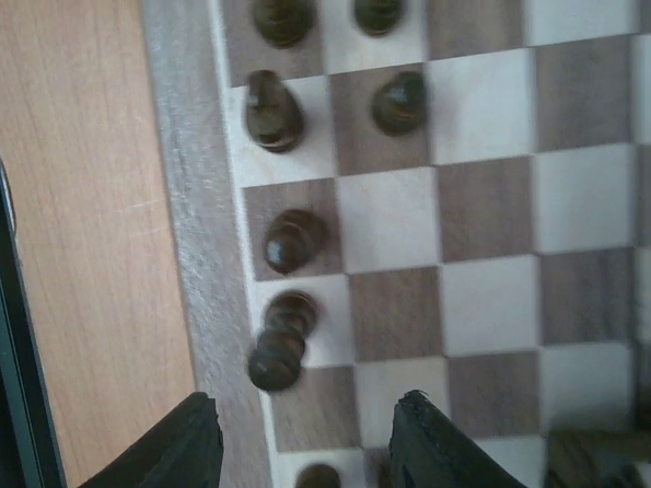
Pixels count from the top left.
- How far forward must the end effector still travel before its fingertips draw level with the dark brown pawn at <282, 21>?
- around 62 millimeters
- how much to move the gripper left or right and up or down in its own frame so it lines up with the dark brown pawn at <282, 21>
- 7 millimeters left, 81 millimeters up
